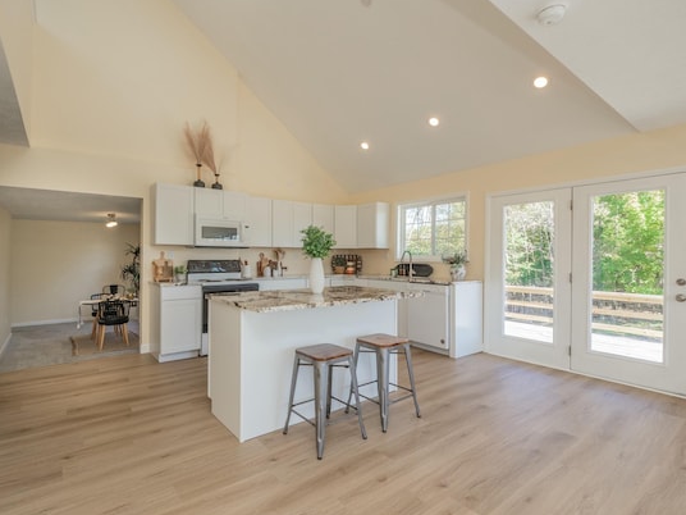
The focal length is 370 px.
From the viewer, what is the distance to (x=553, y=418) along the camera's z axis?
3005 millimetres

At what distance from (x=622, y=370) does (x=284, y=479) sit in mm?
3532

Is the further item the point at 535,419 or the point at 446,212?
the point at 446,212

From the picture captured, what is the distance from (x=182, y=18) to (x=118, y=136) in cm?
181

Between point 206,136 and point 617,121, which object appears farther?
point 206,136

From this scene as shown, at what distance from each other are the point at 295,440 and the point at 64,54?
4816 mm

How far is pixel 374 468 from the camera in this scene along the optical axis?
7.31 feet

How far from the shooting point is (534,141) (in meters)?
4.26

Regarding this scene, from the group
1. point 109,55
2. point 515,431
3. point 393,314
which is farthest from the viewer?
point 109,55

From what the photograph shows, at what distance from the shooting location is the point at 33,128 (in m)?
3.90

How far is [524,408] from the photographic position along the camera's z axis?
319 cm

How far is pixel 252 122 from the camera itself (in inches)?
222

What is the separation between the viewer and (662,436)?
276cm

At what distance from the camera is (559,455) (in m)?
2.46

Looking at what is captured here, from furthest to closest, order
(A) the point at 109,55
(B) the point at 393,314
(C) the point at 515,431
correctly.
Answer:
(A) the point at 109,55
(B) the point at 393,314
(C) the point at 515,431

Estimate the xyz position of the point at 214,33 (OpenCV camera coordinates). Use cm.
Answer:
(-174, -299, 487)

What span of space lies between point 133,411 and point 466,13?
14.1ft

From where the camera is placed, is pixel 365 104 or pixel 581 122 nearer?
pixel 581 122

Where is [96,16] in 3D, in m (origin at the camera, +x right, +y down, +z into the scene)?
(-2.89, -2.82, 4.15)

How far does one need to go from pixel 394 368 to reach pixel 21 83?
415 centimetres

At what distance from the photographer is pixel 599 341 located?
3966 millimetres

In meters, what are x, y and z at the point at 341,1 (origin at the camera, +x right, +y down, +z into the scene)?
(-0.03, -2.48, 3.62)

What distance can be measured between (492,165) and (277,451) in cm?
413
